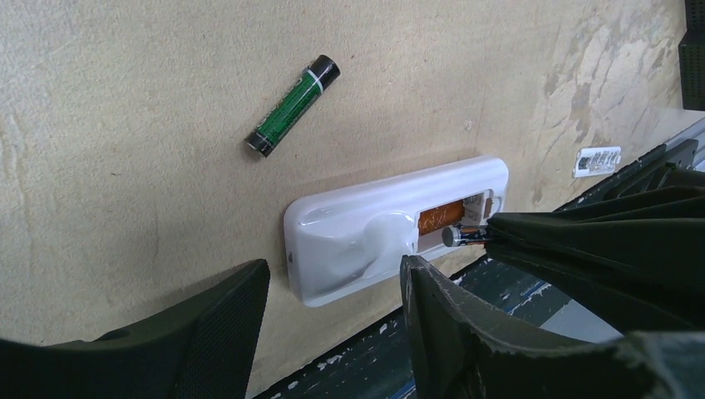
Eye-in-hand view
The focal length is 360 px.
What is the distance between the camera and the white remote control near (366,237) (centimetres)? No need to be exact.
15 centimetres from the camera.

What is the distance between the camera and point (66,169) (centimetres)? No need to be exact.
10 centimetres from the camera.

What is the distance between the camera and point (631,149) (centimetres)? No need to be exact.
34 centimetres from the camera.

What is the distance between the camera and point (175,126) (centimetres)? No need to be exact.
12 centimetres from the camera.

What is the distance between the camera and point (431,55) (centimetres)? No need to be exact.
17 centimetres from the camera.

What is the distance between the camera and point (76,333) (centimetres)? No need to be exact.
12 centimetres from the camera.

